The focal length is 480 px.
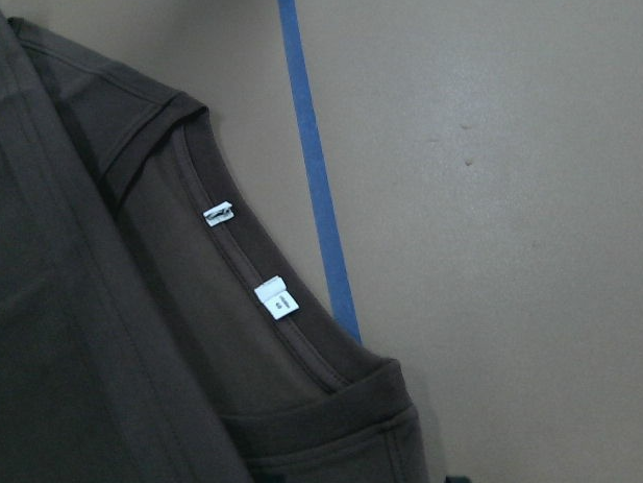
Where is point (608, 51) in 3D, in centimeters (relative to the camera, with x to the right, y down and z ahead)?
(15.2, -10.1, 25.4)

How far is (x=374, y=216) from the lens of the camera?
0.23 metres

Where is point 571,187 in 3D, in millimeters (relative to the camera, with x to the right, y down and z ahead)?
(118, -26, 228)

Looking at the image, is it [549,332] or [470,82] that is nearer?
[549,332]

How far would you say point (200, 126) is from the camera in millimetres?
266

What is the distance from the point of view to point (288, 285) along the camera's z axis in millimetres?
224

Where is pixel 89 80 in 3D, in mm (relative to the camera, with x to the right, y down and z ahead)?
(-140, -96, 289)

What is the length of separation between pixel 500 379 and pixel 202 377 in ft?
0.42

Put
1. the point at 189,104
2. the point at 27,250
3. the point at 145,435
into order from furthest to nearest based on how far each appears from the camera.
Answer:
the point at 189,104, the point at 27,250, the point at 145,435

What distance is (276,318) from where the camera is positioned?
8.58 inches

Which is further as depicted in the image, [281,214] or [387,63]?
[387,63]

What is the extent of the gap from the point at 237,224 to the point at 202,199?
0.03m

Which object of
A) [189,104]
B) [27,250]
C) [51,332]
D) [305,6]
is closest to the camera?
[51,332]

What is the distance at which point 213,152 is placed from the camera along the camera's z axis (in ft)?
0.85

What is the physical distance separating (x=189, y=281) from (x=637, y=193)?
0.21 meters

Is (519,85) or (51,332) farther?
(519,85)

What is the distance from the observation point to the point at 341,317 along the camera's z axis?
0.22m

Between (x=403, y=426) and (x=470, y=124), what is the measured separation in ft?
0.49

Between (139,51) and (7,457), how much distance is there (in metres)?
0.23

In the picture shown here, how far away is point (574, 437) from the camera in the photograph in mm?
187

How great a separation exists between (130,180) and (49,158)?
0.05 meters

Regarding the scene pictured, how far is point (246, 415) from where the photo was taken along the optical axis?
203 mm

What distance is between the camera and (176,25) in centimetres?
29.9
